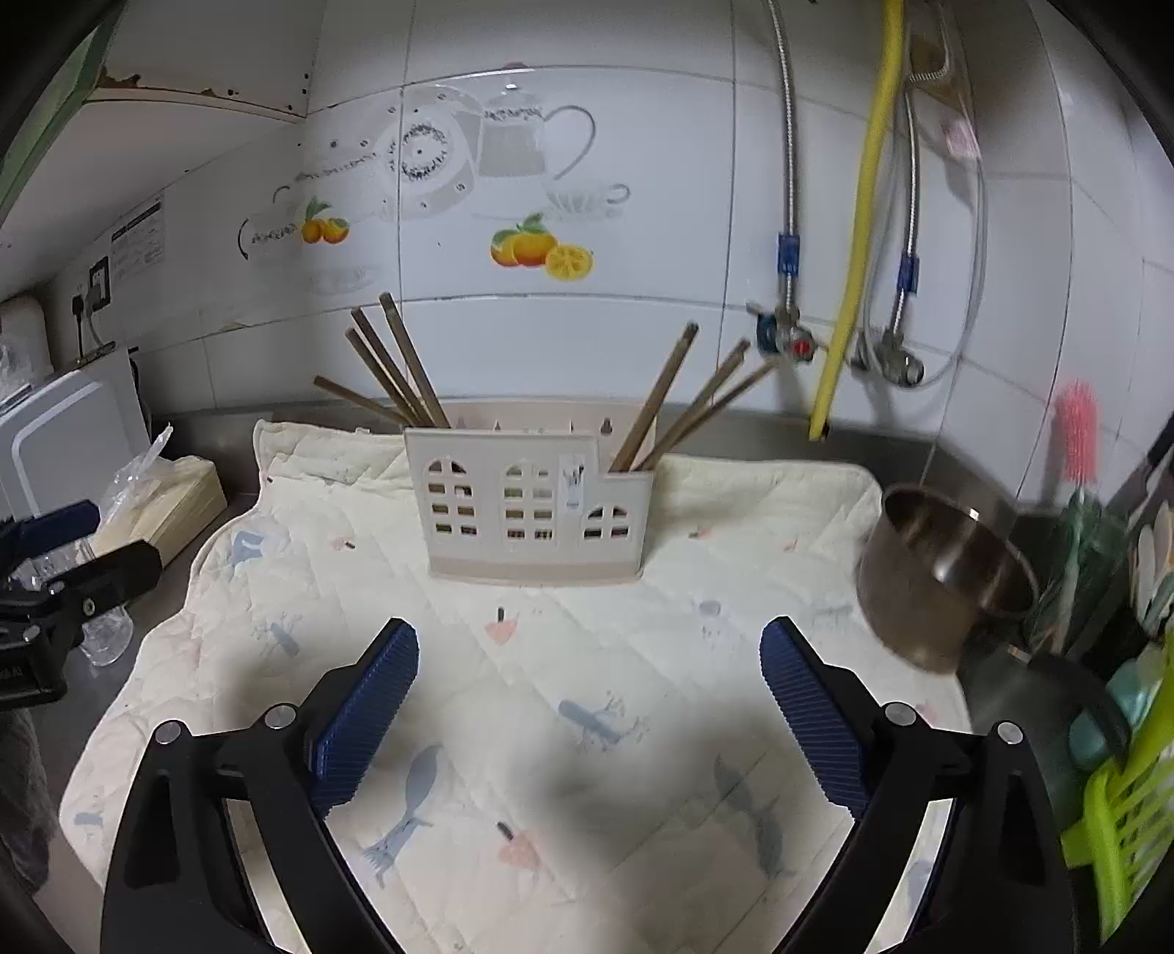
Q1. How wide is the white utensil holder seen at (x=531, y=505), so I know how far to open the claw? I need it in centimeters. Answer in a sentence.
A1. The real-world width of the white utensil holder seen at (x=531, y=505) is close to 18.8 centimeters.

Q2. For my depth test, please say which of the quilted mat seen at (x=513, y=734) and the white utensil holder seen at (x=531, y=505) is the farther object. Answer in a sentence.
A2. Checking the quilted mat seen at (x=513, y=734) against the white utensil holder seen at (x=531, y=505), the farther from the camera turns out to be the white utensil holder.

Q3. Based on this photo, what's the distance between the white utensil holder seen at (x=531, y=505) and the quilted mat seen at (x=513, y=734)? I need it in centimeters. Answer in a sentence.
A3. In the real scene, the white utensil holder seen at (x=531, y=505) and the quilted mat seen at (x=513, y=734) are separated by 16.9 centimeters, point to point.

